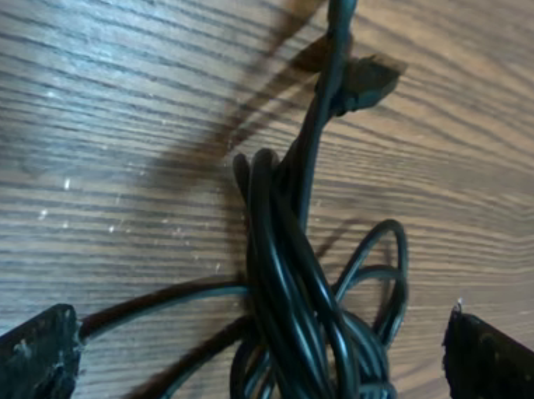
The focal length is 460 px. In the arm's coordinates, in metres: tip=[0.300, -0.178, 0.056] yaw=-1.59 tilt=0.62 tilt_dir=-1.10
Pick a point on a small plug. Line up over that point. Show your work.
Small plug: at (373, 72)
Spot straight below the gripper: (247, 316)
Offset right in the image ≈ 0.078 m
Offset up in the image ≈ 0.058 m
Image right, in the arm's axes = (cos(yaw), sin(yaw)) = (cos(-1.59), sin(-1.59)) = (-0.019, -1.000)
Image up, in the arm's axes = (-sin(yaw), cos(yaw)) = (1.000, -0.019)
Move = offset right × image right + offset up × image up = 0.078 × (-0.019, -1.000) + 0.058 × (1.000, -0.019) = (0.057, -0.079) m
Target = tip + move = (0.300, -0.178) + (0.057, -0.079) = (0.357, -0.257) m
Length of the move = √(0.057² + (-0.079)²) = 0.097 m
Lined up before moving (within 0.02 m)? 0.097 ≥ 0.02, so no
